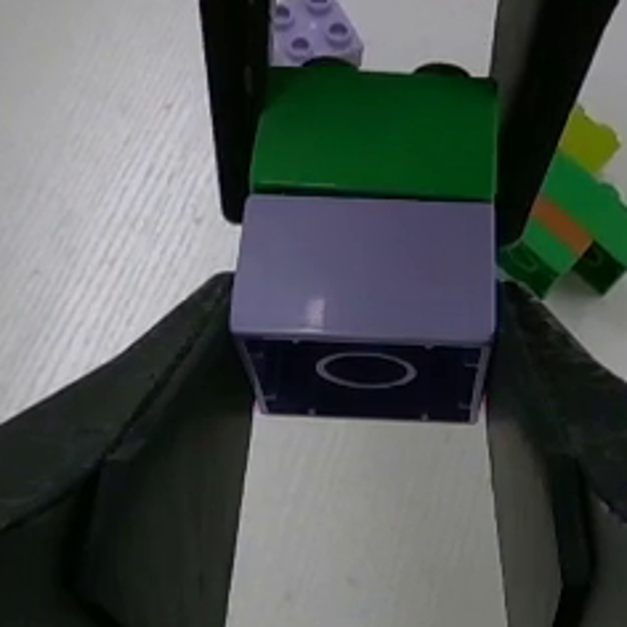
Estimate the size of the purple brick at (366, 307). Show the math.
Physical span ≈ 3.1 cm
Opposite edges: (232, 302), (495, 313)
Span in the image = √((495 - 232)² + (313 - 302)²) = 263 px
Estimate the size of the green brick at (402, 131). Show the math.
Physical span ≈ 3.1 cm
Opposite edges: (258, 126), (494, 135)
Span in the image = √((494 - 258)² + (135 - 126)²) = 236 px
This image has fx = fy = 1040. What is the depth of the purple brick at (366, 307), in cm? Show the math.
Distance = focal length × physical span / span in the image = 1040 × 3.1 / 263 = 12.3 cm
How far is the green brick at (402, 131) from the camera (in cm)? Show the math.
Distance = focal length × physical span / span in the image = 1040 × 3.1 / 236 = 13.7 cm
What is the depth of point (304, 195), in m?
0.131
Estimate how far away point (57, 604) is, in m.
0.066
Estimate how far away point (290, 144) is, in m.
0.133
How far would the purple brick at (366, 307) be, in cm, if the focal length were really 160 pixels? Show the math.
Distance = focal length × physical span / span in the image = 160 × 3.1 / 263 = 1.9 cm
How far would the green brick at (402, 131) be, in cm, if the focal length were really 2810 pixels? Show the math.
Distance = focal length × physical span / span in the image = 2810 × 3.1 / 236 = 36.9 cm
